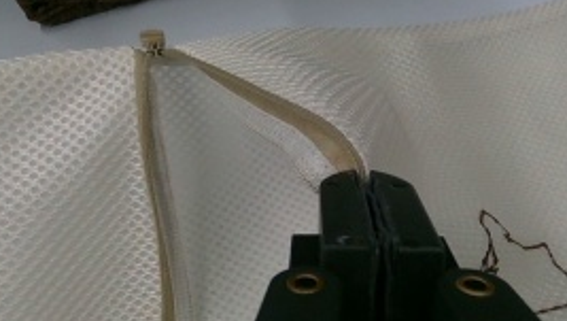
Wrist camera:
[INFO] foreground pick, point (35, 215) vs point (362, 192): Point (362, 192).
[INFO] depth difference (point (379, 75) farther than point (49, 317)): 8.9 cm.
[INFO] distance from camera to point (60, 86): 17.2 cm.
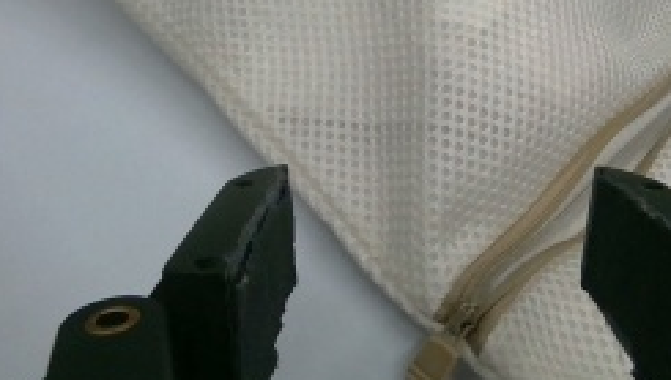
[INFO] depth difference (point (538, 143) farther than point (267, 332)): 9.7 cm.
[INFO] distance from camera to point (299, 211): 19.9 cm.
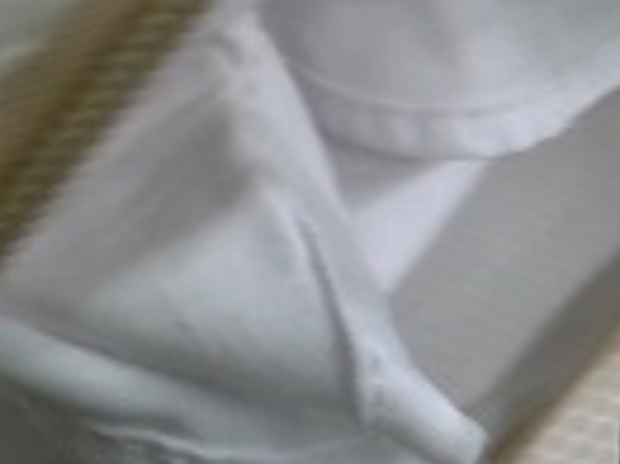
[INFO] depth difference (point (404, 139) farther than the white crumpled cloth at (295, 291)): 10.4 cm.
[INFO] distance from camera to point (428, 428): 7.9 cm.
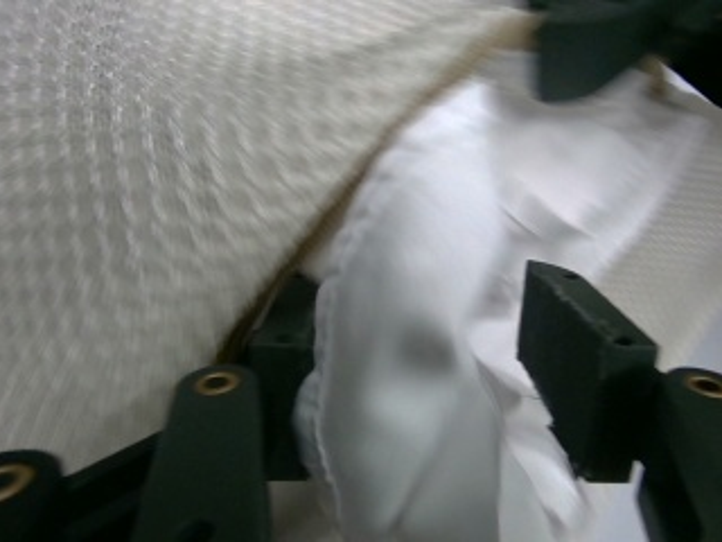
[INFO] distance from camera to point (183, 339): 11.5 cm.
